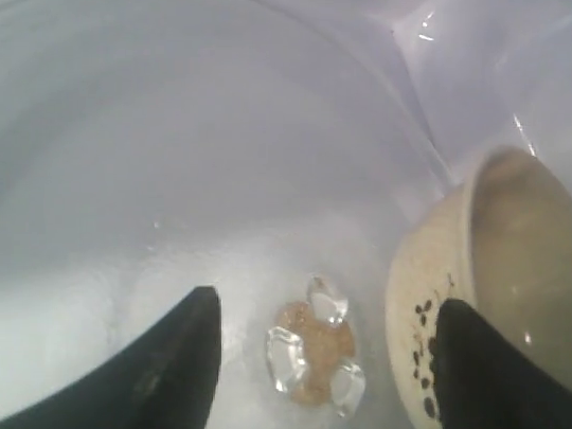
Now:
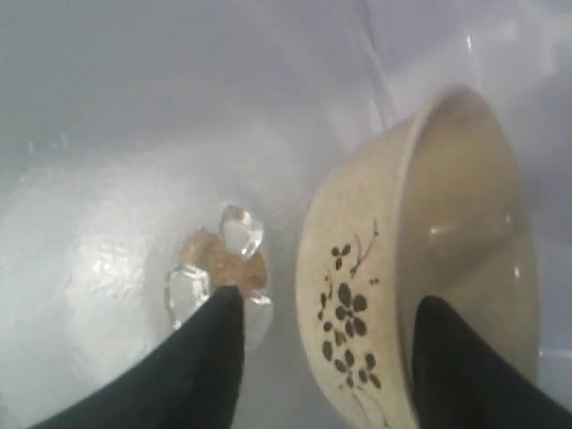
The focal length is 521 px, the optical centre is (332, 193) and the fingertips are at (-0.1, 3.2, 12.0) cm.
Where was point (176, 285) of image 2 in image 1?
[274, 348]
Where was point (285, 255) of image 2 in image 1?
[371, 325]
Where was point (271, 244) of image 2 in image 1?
[356, 313]
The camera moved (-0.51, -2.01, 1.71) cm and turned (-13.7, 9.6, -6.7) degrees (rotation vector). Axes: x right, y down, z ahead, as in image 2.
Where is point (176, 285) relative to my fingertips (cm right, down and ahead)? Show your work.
Match in image 1: (274, 348)
Lens distortion: small
With the camera's turn undone = (274, 348) rotated by (13.7, -9.6, 6.7) degrees = (176, 209)
Shift in y = 209 − 285 = -76 px
Pixels from centre = 209 − 193 = 16 px
Depth = (focal length × move down − pixels from centre × move ahead) ÷ shift = (521 × (-2.01) − 16 × 1.71) ÷ (-76) = (-1047.21 − 27.36) ÷ (-76) = -1074.57 ÷ (-76) = 14.1 cm
Right of the camera = (x − centre x) × depth ÷ focal length = (176 − 332) × 14.1 ÷ 521 = -4.2 cm
Down from the camera = (y − centre y) × depth ÷ focal length = (285 − 193) × 14.1 ÷ 521 = 2.5 cm
From the fingertips = (right, down, depth) − fingertips = (-4.2, 2.5, 14.1) − (-0.1, 3.2, 12.0) = (-4.1, -0.7, 2.1) cm
Would the fingertips close on that exact spot? no
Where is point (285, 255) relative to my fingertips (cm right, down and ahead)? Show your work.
Match in image 1: (371, 325)
Lens distortion: small
With the camera's turn undone = (371, 325) rotated by (13.7, -9.6, 6.7) degrees = (275, 196)
Shift in y = 196 − 255 = -59 px
Pixels from centre = 196 − 193 = 3 px
Depth = (focal length × move down − pixels from centre × move ahead) ÷ shift = (521 × (-2.01) − 3 × 1.71) ÷ (-59) = (-1047.21 − 5.13) ÷ (-59) = -1052.34 ÷ (-59) = 17.8 cm
Right of the camera = (x − centre x) × depth ÷ focal length = (285 − 332) × 17.8 ÷ 521 = -1.6 cm
Down from the camera = (y − centre y) × depth ÷ focal length = (255 − 193) × 17.8 ÷ 521 = 2.1 cm
From the fingertips = (right, down, depth) − fingertips = (-1.6, 2.1, 17.8) − (-0.1, 3.2, 12.0) = (-1.5, -1.1, 5.8) cm
Would the fingertips close on that exact spot? no
